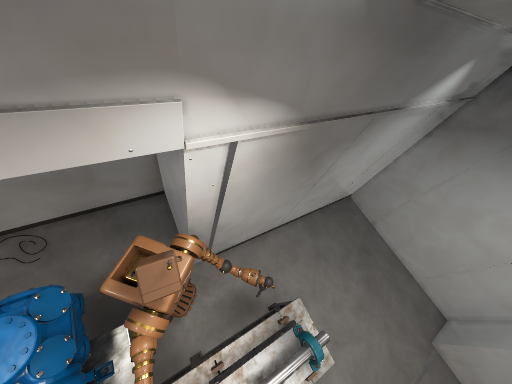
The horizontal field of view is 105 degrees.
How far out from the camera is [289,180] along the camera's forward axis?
1.637 metres

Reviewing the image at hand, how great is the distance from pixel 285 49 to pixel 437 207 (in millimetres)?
3251

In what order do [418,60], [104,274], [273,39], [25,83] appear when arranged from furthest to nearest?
1. [104,274]
2. [418,60]
3. [273,39]
4. [25,83]

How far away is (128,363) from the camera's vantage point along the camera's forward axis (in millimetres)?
1390

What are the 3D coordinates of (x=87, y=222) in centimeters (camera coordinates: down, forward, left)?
(37.8, 242.9, 208.7)

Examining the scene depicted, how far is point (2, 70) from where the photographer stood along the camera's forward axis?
0.391 meters

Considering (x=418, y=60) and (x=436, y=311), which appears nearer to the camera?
(x=418, y=60)

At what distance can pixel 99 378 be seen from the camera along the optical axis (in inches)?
50.76

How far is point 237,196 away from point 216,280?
5.060ft

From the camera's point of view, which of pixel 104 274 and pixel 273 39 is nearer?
pixel 273 39

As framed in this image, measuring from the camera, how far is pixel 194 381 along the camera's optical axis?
142.7cm

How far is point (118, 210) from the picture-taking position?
8.532ft

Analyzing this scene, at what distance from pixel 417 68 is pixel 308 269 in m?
2.520

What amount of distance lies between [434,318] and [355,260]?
4.504 feet

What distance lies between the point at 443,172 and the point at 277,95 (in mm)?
2946

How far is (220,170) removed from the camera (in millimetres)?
1039

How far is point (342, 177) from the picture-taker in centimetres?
239.7

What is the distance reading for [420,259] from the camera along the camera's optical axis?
3.080 meters

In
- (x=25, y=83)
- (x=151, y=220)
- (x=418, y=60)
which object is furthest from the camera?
(x=151, y=220)

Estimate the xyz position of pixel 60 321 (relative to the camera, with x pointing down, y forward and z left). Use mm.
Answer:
(758, 1148, 1144)

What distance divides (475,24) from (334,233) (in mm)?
2772

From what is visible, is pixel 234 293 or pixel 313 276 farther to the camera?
pixel 313 276

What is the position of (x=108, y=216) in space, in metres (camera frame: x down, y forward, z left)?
(0.316, 2.529, 1.902)
